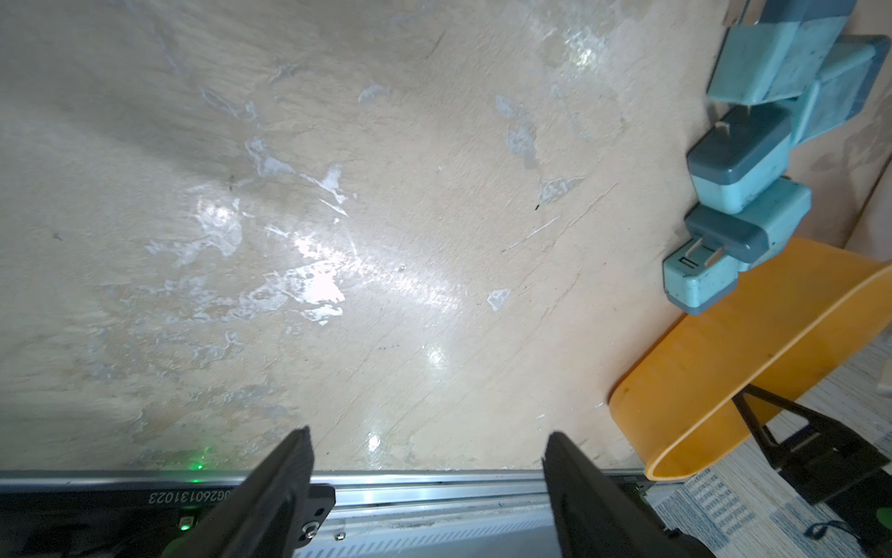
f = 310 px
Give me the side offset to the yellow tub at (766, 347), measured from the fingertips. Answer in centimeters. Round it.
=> right: 26
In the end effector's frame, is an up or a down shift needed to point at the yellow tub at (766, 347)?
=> down
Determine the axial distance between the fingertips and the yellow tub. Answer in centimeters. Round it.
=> 13
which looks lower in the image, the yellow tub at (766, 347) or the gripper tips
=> the gripper tips
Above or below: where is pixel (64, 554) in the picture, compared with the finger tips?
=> below
